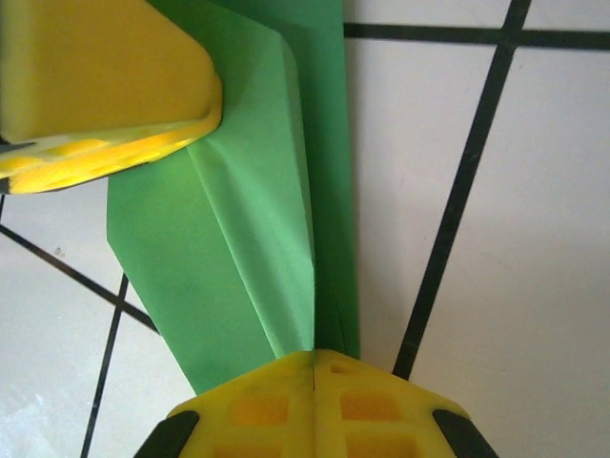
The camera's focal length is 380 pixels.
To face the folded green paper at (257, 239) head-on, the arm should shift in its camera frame up.
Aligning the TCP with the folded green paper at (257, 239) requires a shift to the left.
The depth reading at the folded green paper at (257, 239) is 4.0 inches.
